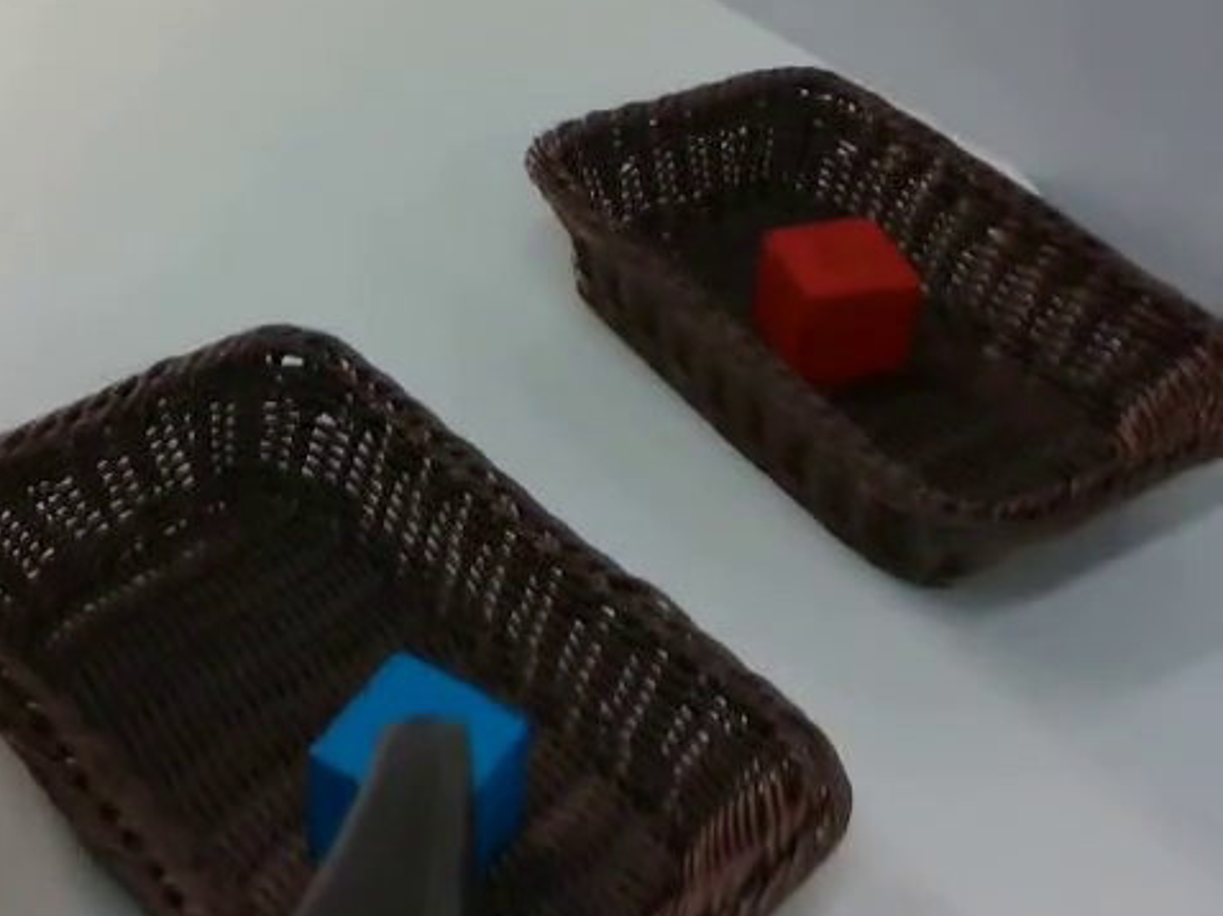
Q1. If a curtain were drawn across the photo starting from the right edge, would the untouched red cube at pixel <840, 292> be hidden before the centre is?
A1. yes

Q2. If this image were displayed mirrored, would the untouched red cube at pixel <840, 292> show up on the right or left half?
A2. left

